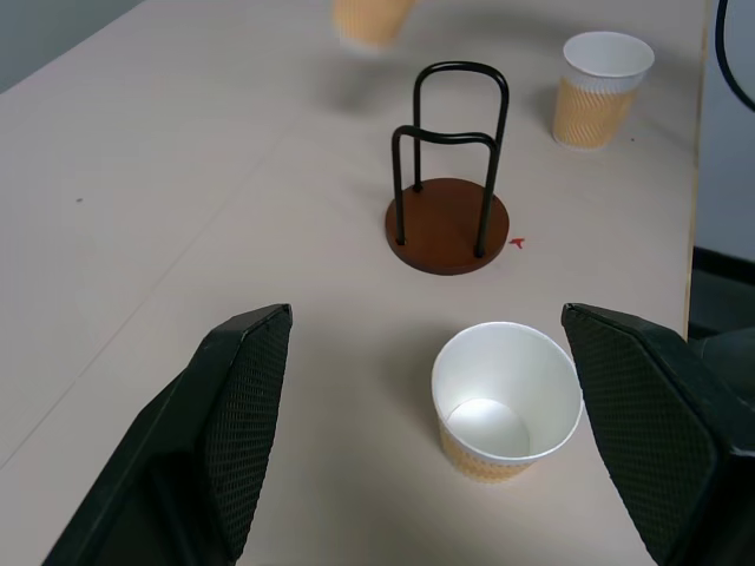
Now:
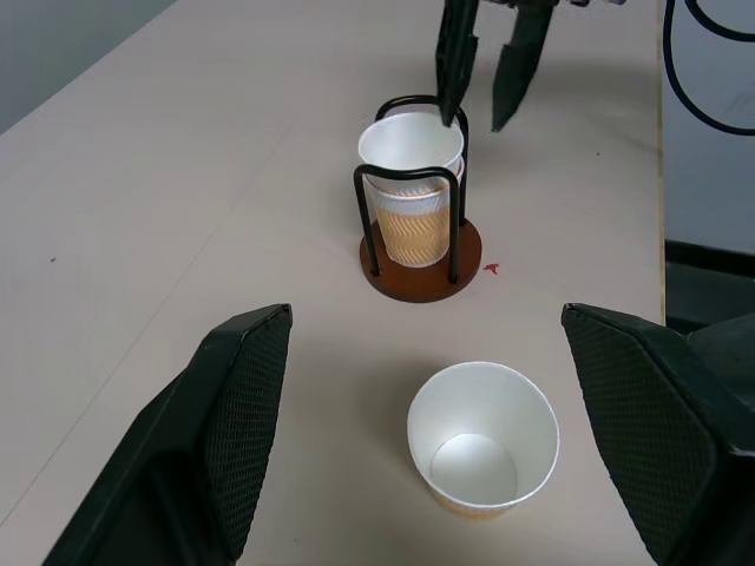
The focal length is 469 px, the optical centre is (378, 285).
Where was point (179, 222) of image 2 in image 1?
[212, 181]
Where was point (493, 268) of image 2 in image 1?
[519, 242]
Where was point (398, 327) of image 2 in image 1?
[421, 294]
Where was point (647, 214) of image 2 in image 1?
[677, 202]
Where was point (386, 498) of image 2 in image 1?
[401, 454]
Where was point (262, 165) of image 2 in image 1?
[295, 132]
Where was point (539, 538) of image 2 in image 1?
[549, 502]
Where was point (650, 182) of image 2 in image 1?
[683, 172]
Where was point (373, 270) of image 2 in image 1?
[398, 239]
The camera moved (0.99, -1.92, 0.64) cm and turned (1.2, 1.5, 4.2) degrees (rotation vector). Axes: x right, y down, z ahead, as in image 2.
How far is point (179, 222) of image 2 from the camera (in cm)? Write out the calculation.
Match in image 1: (212, 181)
Lens distortion: small
Without the rotation = (212, 181) rotated by (-1.2, -1.5, -4.2) degrees = (192, 203)
Shift in y = 203 − 222 = -19 px
Pixels from centre = 203 − 285 = -82 px
Depth = (focal length × move down − pixels from centre × move ahead) / shift = (469 × (-1.92) − (-82) × 0.64) / (-19) = (-900.48 − (-52.48)) / (-19) = -848 / (-19) = 44.6 cm
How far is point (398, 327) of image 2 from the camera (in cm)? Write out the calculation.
Match in image 1: (421, 294)
Lens distortion: small
Without the rotation = (421, 294) rotated by (-1.2, -1.5, -4.2) degrees = (410, 301)
Shift in y = 301 − 327 = -26 px
Pixels from centre = 301 − 285 = 16 px
Depth = (focal length × move down − pixels from centre × move ahead) / shift = (469 × (-1.92) − 16 × 0.64) / (-26) = (-900.48 − 10.24) / (-26) = -910.72 / (-26) = 35.0 cm
